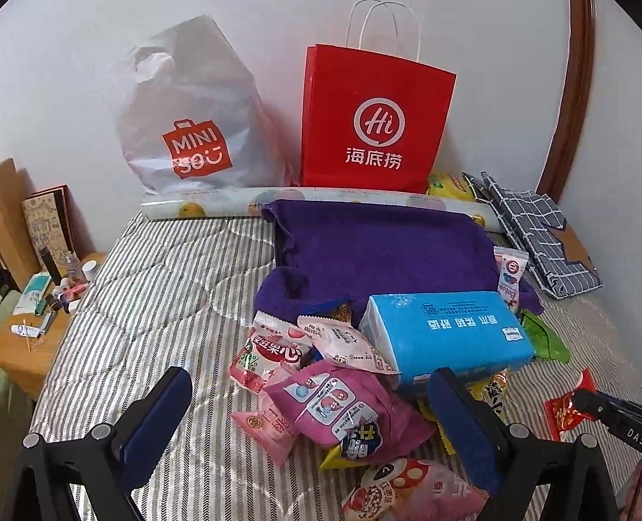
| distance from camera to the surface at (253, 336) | 0.240 m |
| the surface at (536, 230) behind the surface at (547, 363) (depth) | 0.219 m |
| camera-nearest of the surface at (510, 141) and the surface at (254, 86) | The surface at (254, 86) |
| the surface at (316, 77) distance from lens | 0.368 m |
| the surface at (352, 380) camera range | 0.168 m |
